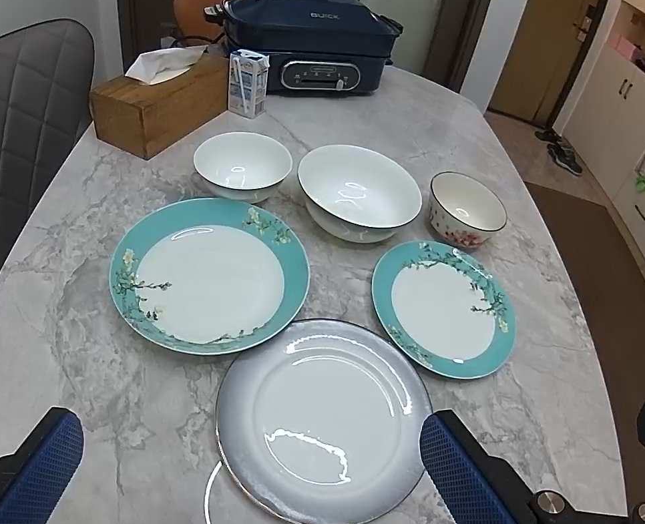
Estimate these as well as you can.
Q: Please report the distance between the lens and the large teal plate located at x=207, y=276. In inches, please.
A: Roughly 19.2 inches.
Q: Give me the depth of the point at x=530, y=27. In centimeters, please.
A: Roughly 240.1 centimeters.
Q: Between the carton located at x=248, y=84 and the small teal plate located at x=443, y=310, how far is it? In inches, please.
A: Roughly 20.0 inches.
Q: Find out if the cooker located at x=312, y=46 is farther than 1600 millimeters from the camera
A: No.
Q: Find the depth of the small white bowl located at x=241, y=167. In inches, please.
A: Roughly 24.0 inches.
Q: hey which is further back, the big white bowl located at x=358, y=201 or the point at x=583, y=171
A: The point at x=583, y=171.
